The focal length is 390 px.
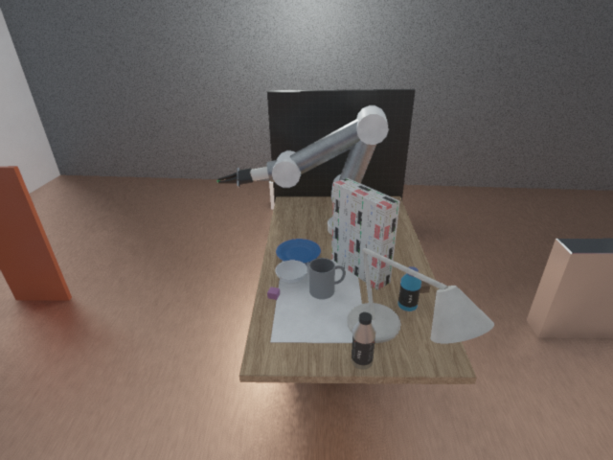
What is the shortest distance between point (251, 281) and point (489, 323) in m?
1.937

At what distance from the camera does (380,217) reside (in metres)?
1.097

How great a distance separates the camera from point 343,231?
125.8 cm

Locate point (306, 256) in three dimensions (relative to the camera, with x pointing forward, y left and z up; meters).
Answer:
(1.376, -0.002, -0.093)

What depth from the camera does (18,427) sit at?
1.693 m

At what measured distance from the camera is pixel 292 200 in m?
1.772

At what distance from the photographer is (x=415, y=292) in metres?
1.100

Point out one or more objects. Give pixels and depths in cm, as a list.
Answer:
- bowl [291,271]: 130.0 cm
- mug [323,280]: 114.6 cm
- bottle [363,342]: 91.2 cm

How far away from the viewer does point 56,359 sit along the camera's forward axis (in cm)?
201.4

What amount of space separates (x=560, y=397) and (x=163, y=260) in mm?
2455

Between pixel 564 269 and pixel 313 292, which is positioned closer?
pixel 313 292

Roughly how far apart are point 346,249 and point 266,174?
1.378ft

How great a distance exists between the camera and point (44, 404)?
1.789 m

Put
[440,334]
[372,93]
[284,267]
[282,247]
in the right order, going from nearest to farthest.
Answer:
[440,334] → [284,267] → [282,247] → [372,93]

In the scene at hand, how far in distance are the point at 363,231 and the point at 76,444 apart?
150.5 cm

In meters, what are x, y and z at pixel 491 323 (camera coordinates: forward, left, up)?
(0.764, -0.362, -0.182)

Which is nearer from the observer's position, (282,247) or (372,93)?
(282,247)

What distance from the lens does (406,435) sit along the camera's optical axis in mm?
1635
